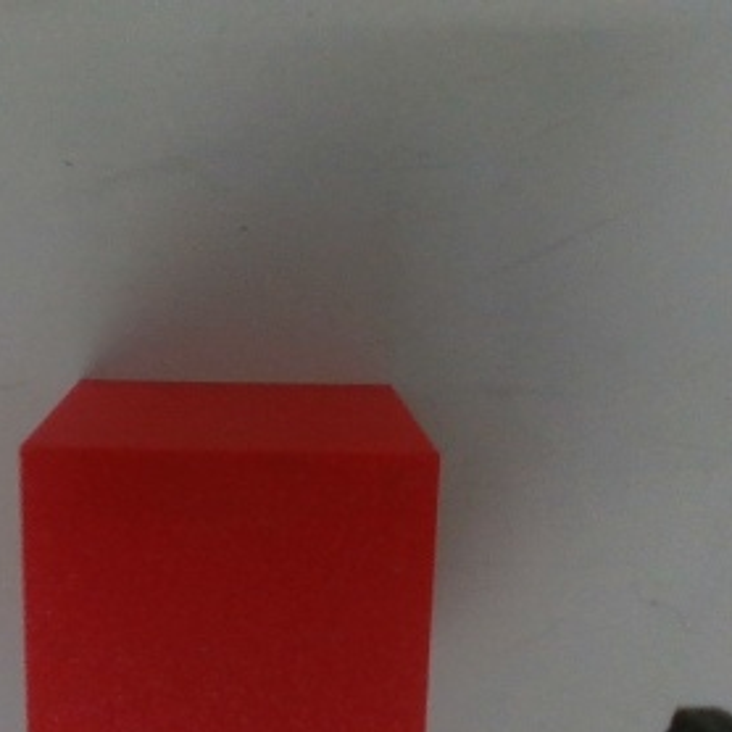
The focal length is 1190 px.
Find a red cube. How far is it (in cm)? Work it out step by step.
Location: (230, 501)
Edge pixels: (27, 603), (430, 610)
Apparent size = sqrt((430 - 27)^2 + (610 - 603)^2) = 403 px
Physical size: about 4.7 cm
Depth = focal length * physical size / apparent size = 1190 * 4.7 / 403 = 13.9 cm
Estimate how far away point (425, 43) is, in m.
0.172
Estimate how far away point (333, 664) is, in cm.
14.0
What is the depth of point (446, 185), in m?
0.175
